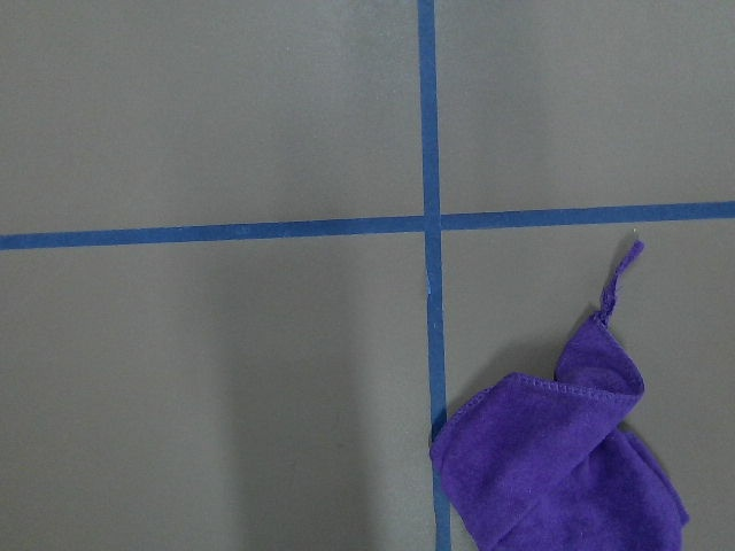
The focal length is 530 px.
### Where in the image do you see the towel, and how far from the camera (in inches)? If something is missing from the image, reply "n/a".
(563, 471), 11.6 inches

